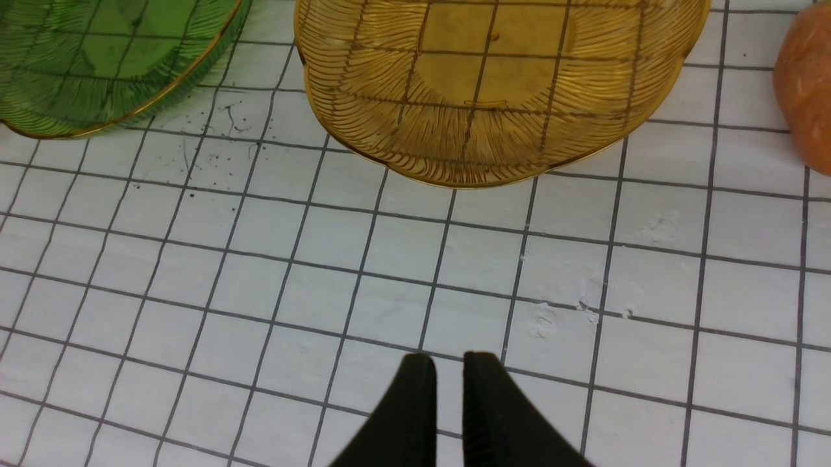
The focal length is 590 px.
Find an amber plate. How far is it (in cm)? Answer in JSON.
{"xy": [474, 91], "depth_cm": 38.7}
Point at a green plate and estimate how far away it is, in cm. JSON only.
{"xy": [105, 59], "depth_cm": 46.8}
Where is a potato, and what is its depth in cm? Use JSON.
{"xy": [803, 62], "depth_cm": 29.4}
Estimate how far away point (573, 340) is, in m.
0.324
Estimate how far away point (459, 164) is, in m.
0.368
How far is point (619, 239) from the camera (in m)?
0.336
